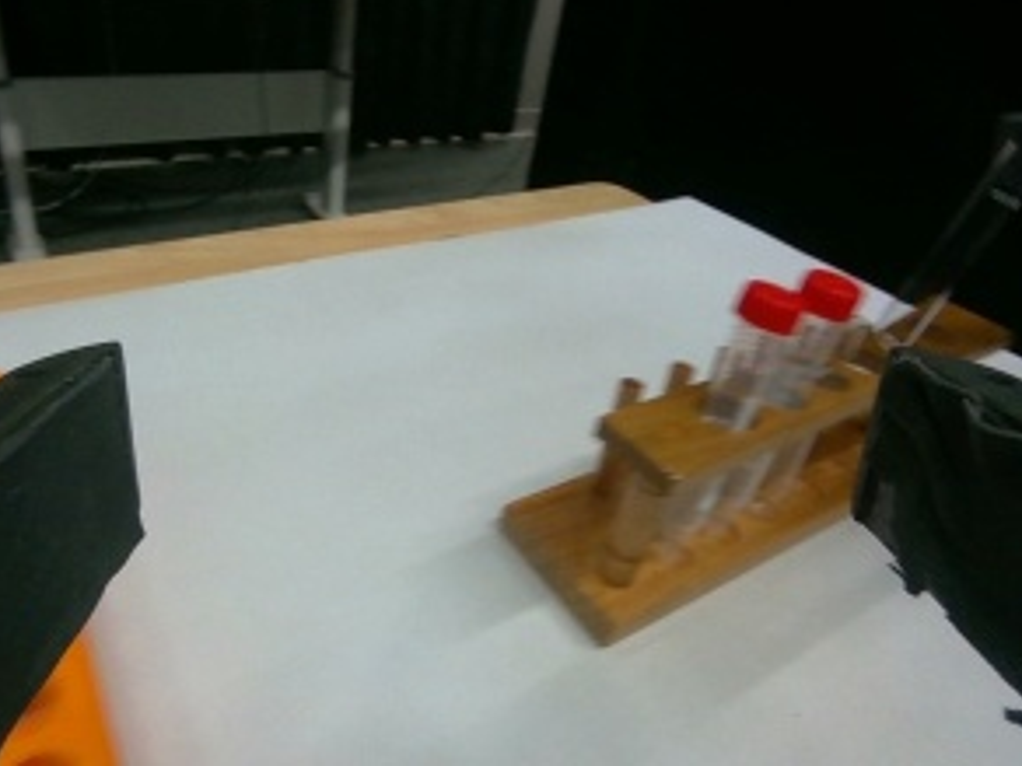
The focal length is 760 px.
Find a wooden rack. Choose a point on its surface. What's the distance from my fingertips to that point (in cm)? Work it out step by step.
Where the fingertips would meet: pixel (488, 398), depth ≈ 11.4 cm
Wooden rack: pixel (628, 575), depth ≈ 28.4 cm
Ahead = object depth - fingertip depth = 28.4 - 11.4 = 17.0 cm
Right of the fingertips ≈ 6.7 cm
Down from the fingertips ≈ 7.8 cm
Total distance = √(ahead² + right² + down²) = √(17.0² + 6.7² + 7.8²) = 19.9 cm
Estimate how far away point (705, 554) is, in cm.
30.8
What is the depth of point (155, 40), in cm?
186.7
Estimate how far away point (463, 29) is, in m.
2.496
